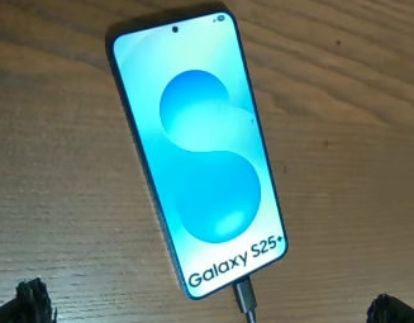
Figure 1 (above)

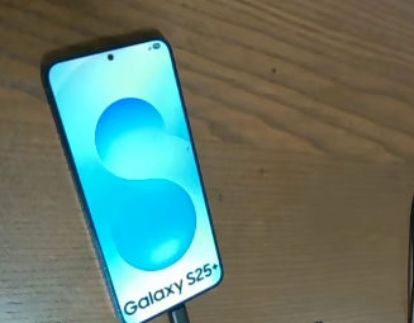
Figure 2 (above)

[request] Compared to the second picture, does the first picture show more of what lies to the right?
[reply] no
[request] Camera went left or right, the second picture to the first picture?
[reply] left
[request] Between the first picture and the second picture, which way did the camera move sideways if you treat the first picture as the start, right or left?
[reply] right
